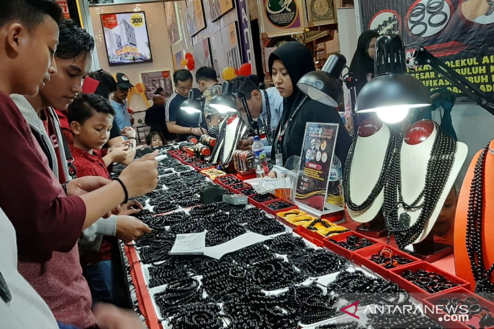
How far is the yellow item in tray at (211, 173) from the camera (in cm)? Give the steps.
Edges: (200, 171), (226, 174)
Actual span ≈ 23.4 cm
Span in pixels = √((226 − 200)² + (174 − 171)²) = 26 px
Focal length ≈ 390 px
Depth = focal length × actual span ÷ span in pixels = 390 × 23.4 ÷ 26 = 351.0 cm
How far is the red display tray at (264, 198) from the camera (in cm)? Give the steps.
Edges: (248, 203), (274, 195)
Actual span ≈ 16.6 cm
Span in pixels = √((274 − 248)² + (203 − 195)²) = 27 px
Depth = focal length × actual span ÷ span in pixels = 390 × 16.6 ÷ 27 = 239.8 cm
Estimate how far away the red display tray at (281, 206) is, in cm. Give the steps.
Edges: (260, 207), (297, 207)
Actual span ≈ 20.9 cm
Span in pixels = 297 − 260 = 37 px
Depth = focal length × actual span ÷ span in pixels = 390 × 20.9 ÷ 37 = 220.3 cm
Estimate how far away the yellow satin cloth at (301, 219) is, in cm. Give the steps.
Edges: (287, 220), (316, 217)
Actual span ≈ 14.7 cm
Span in pixels = √((316 − 287)² + (220 − 217)²) = 29 px
Depth = focal length × actual span ÷ span in pixels = 390 × 14.7 ÷ 29 = 197.7 cm
